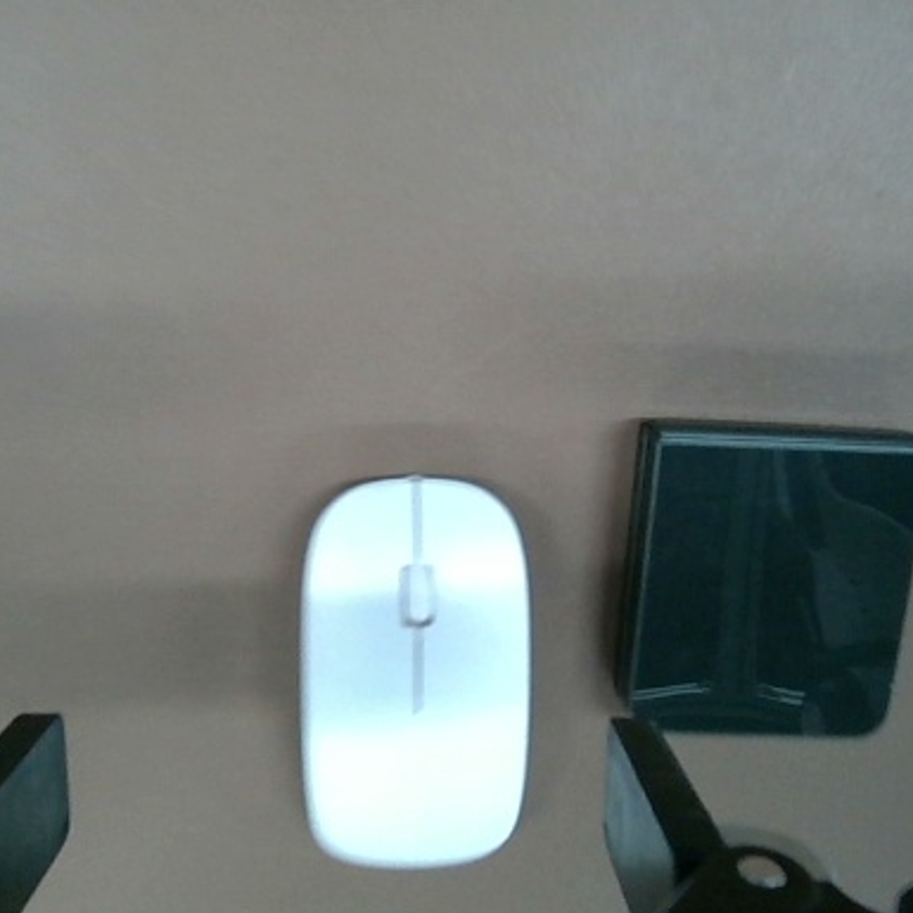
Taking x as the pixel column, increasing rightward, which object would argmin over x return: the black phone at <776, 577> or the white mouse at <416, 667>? the white mouse
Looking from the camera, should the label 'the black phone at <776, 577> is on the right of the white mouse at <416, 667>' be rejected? no
